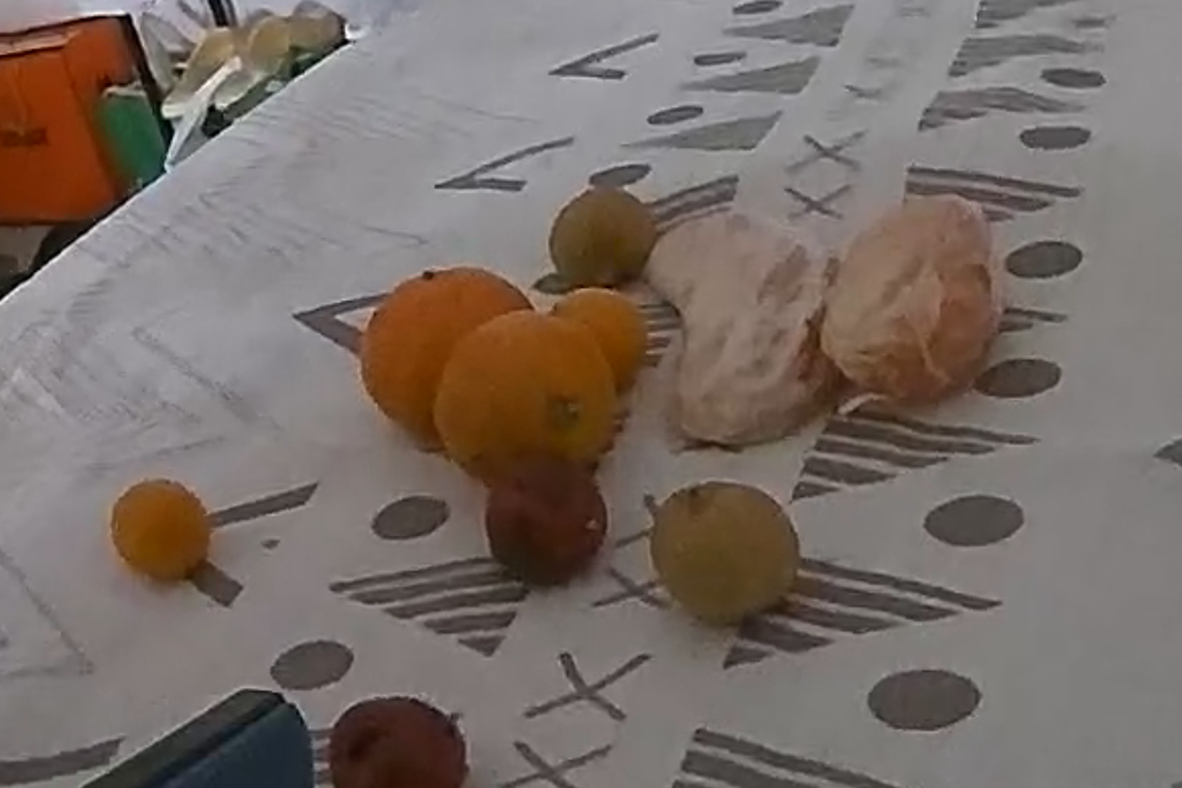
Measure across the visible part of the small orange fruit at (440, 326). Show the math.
Physical size ≈ 4.0 cm
Edge pixels: (379, 412), (481, 270)
Apparent size = √((481 - 379)² + (412 - 270)²) = 175 px
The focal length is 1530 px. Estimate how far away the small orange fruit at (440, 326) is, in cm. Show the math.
Depth = focal length · physical size / apparent size = 1530 · 4.0 / 175 = 35.0 cm
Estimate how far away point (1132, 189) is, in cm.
37.6
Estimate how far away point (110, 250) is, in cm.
49.2
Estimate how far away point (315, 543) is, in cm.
32.7
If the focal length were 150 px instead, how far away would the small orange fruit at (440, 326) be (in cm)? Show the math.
Depth = focal length · physical size / apparent size = 150 · 4.0 / 175 = 3.4 cm
